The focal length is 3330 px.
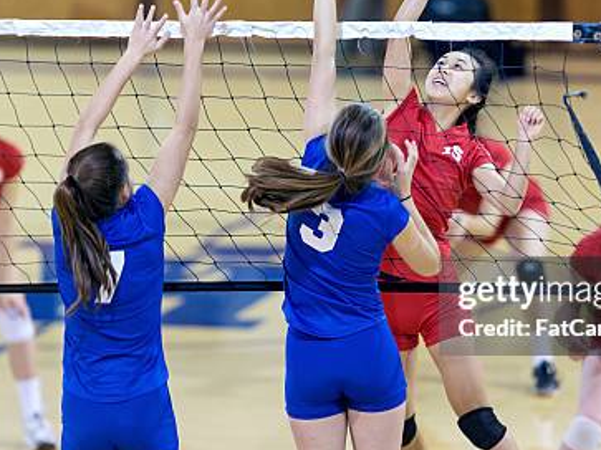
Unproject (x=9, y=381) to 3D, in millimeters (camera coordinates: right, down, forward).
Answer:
(-1456, 782, 16655)

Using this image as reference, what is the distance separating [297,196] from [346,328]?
0.54 meters

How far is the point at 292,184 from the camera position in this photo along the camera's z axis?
9.90 meters

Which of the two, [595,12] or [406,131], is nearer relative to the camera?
[406,131]

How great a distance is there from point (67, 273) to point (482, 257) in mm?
7652

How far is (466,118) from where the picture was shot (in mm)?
12755

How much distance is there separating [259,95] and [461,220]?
56.1 ft

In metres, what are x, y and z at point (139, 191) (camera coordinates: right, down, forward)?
(-0.48, -0.10, 9.91)

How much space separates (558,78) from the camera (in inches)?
1334

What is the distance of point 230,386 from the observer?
16.5m

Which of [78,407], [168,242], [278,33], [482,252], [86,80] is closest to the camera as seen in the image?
[78,407]

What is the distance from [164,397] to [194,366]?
23.3 ft

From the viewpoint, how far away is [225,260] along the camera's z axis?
2032 centimetres

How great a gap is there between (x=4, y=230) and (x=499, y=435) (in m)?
3.75

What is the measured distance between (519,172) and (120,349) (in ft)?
9.30

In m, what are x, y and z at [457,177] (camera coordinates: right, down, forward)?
(0.59, -0.18, 12.53)

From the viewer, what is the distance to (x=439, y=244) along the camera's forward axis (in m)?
12.4

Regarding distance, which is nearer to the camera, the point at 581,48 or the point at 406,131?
the point at 406,131

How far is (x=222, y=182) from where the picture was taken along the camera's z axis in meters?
24.6

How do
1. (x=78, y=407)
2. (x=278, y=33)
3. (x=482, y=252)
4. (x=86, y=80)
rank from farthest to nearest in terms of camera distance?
(x=86, y=80) > (x=482, y=252) > (x=278, y=33) > (x=78, y=407)

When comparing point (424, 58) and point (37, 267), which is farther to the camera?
point (424, 58)

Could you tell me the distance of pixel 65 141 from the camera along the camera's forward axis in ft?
88.8

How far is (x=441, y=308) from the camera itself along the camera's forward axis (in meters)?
12.3
